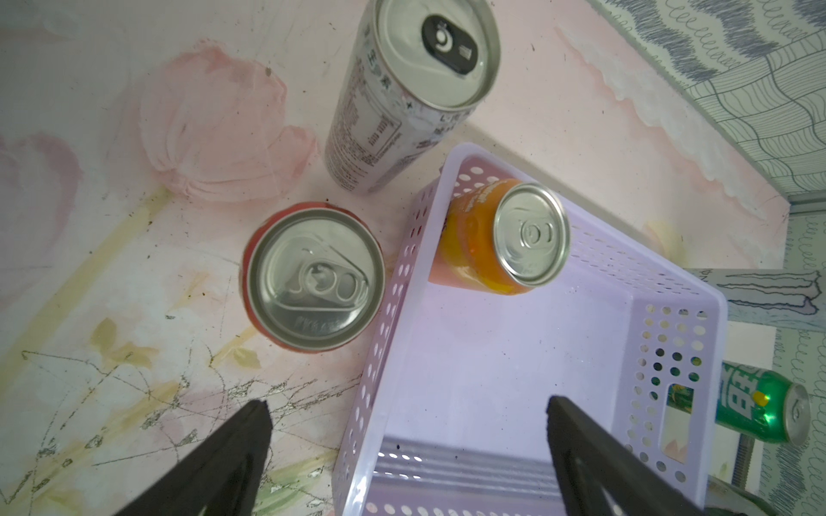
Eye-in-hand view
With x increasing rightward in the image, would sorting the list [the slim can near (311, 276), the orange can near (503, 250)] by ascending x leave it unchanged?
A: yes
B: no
A
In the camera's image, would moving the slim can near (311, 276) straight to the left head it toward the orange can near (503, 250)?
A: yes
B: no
B
